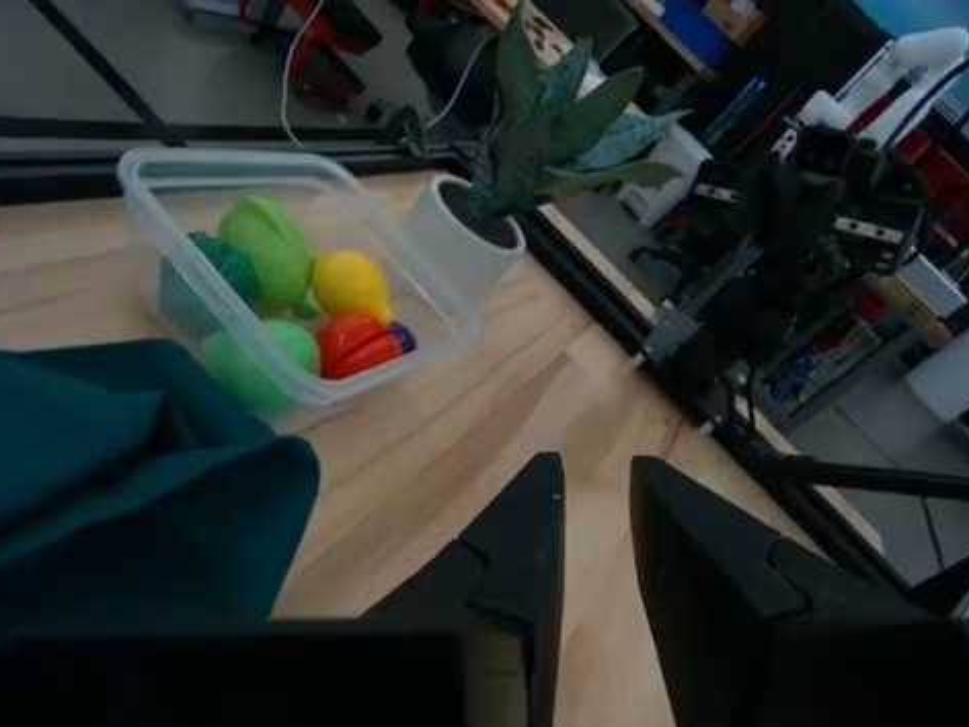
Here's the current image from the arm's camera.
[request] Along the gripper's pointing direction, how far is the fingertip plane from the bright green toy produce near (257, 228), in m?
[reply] Still 0.30 m.
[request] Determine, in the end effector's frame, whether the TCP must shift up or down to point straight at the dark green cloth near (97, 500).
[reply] You'd move down.
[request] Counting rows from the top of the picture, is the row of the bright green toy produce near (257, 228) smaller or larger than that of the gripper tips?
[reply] The row number is smaller for the bright green toy produce near (257, 228).
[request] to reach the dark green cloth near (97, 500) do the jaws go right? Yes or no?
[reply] No
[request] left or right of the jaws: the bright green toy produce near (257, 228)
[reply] My answer: left.
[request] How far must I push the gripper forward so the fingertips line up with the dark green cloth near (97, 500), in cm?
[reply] About 11 cm along the axis.
